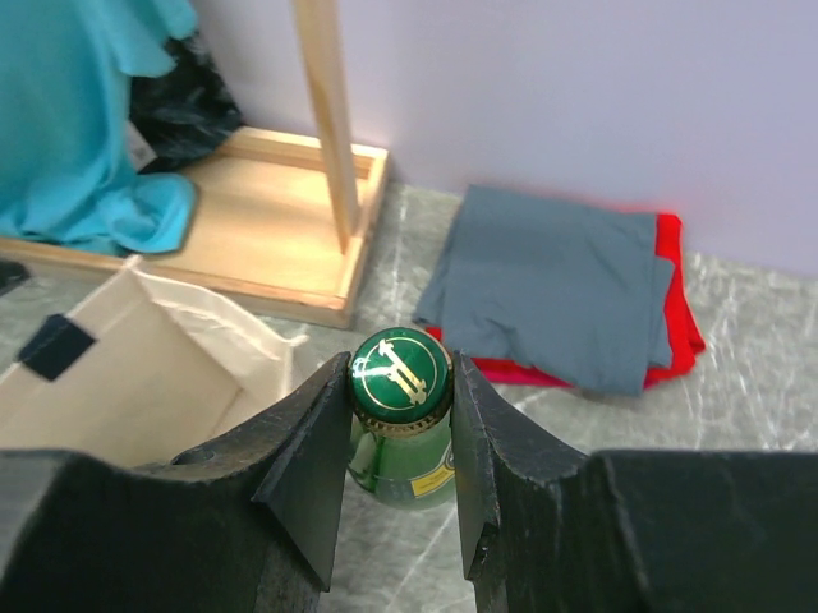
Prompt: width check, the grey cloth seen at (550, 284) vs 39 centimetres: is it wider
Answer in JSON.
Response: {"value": false}

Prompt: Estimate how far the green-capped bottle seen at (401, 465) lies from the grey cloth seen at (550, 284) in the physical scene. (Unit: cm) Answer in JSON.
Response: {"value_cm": 45.4}

